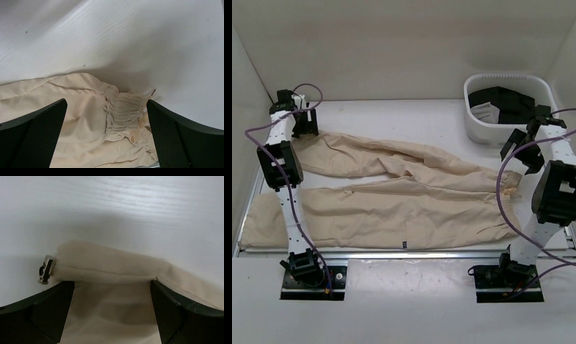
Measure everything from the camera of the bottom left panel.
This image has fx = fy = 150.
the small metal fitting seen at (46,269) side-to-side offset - 52 mm to the left
